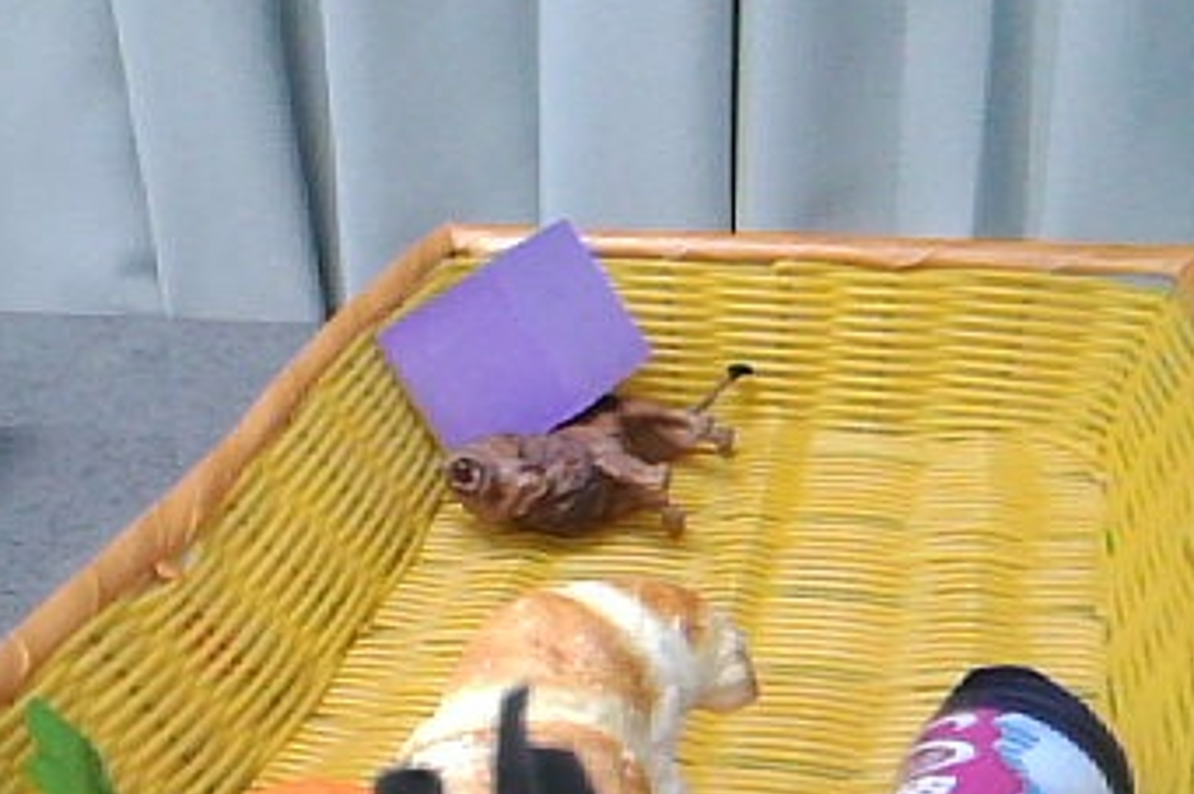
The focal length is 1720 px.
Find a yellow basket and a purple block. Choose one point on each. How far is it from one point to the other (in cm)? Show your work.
Yellow basket: pixel (1003, 459), depth ≈ 59.2 cm
Purple block: pixel (526, 337), depth ≈ 57.3 cm
Gap across the image ≈ 16.9 cm
Depth gap = 59.2 − 57.3 = 1.9 cm
Straight-line distance = √(gap across the image² + depth gap²) = √(16.9² + 1.9²) = 17.0 cm
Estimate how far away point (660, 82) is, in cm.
73.4
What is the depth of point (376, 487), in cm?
56.7
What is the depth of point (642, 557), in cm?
55.3
